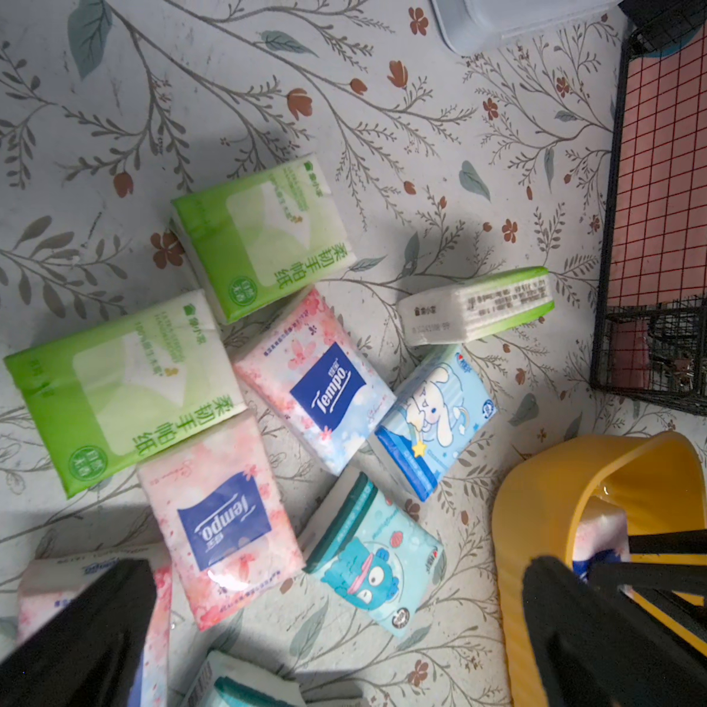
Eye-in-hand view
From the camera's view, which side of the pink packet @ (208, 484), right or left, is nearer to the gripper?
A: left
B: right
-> B
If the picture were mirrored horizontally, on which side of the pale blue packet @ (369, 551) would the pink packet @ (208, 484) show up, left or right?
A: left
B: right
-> B
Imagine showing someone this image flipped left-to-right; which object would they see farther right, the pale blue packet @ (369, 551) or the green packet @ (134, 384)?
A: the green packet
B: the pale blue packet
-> A
